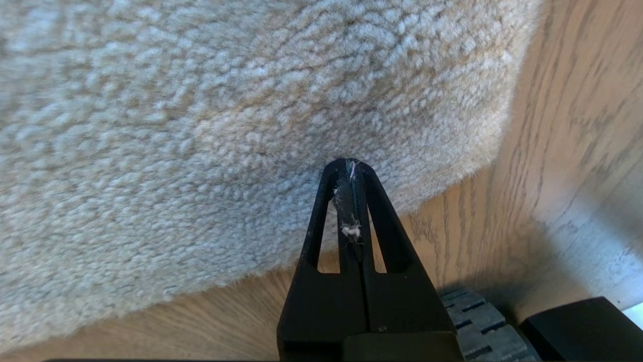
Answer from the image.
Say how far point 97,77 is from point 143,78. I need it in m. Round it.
0.01

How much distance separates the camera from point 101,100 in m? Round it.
0.10

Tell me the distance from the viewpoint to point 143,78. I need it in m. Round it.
0.10

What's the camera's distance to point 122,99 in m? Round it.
0.10

